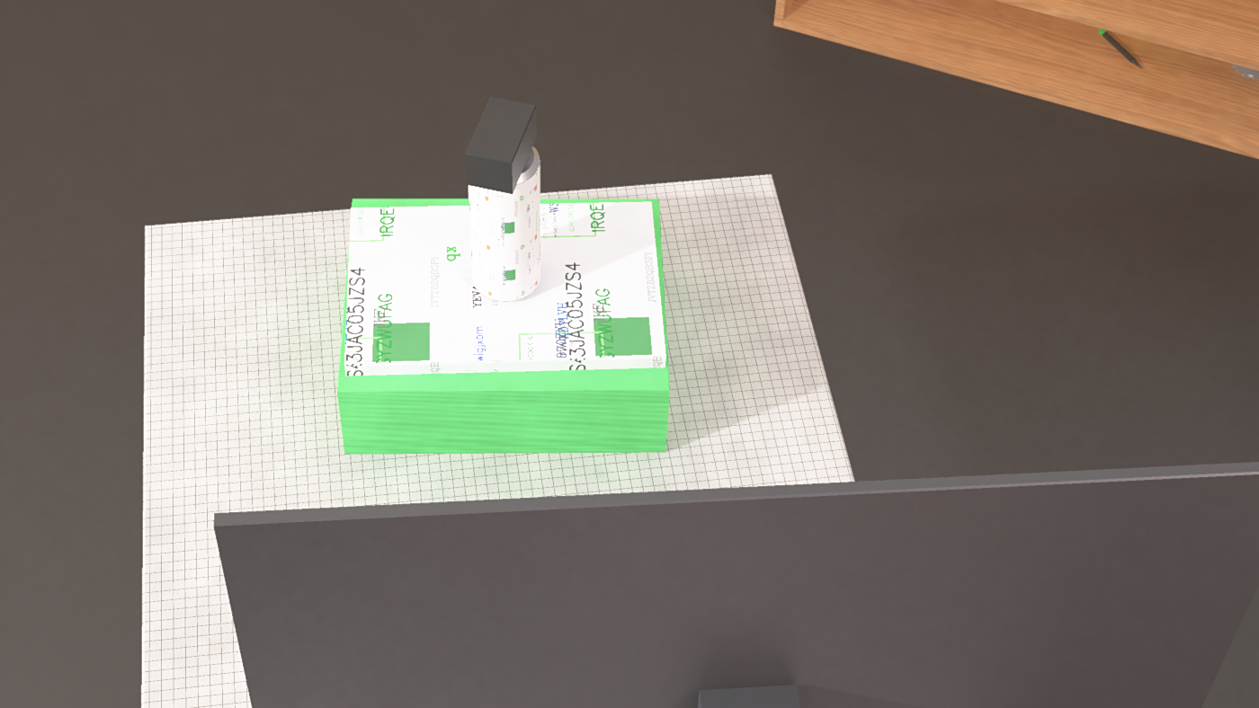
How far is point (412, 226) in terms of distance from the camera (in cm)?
164.0

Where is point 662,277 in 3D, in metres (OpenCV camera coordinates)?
(0.026, -0.061, 1.630)

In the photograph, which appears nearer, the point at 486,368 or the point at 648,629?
the point at 648,629

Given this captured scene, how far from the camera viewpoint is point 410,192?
9.193ft

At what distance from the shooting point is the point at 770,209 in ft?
5.883

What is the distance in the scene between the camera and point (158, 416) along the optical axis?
162.3 centimetres

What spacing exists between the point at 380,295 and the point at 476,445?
13.8 cm

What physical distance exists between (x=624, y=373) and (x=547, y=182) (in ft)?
4.225

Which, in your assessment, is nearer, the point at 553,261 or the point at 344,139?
the point at 553,261

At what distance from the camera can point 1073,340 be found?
104.86 inches

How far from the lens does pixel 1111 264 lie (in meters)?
2.754

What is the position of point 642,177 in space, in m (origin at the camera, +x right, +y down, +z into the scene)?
(0.018, -0.244, 2.835)

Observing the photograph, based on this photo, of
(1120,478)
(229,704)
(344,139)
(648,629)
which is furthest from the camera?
(344,139)

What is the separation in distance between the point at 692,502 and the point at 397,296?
0.622 m

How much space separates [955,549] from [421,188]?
182.8cm

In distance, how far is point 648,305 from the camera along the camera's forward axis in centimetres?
159.3

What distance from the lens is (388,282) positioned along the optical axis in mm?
1601
